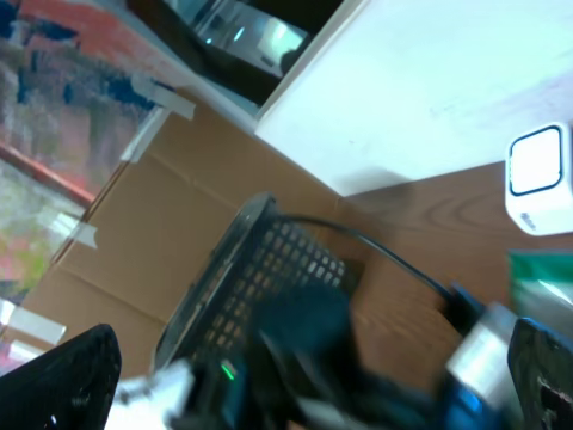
- Of the surface at (66, 87) and the surface at (285, 246), which has the smaller depth?
- the surface at (285, 246)
- Of the surface at (547, 94) and the surface at (178, 88), which has the smaller depth?
- the surface at (547, 94)
- Of the surface at (197, 324) and the surface at (234, 71), which has the smaller depth?
- the surface at (197, 324)
